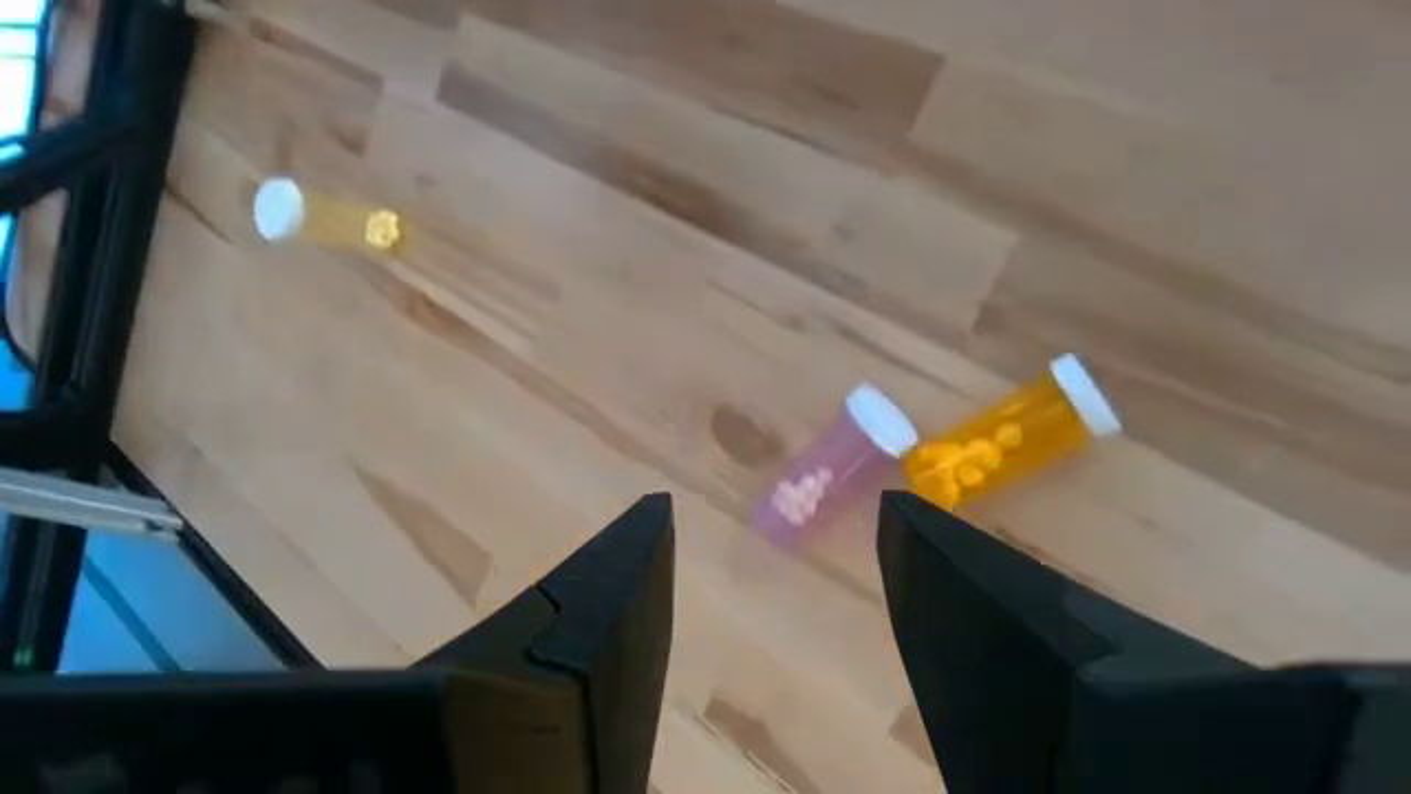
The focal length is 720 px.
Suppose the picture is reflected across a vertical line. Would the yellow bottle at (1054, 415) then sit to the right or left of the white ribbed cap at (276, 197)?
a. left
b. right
a
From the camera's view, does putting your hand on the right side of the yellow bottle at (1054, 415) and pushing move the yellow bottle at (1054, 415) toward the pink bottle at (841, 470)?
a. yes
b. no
a
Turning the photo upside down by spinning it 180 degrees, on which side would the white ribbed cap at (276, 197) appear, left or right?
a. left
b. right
b
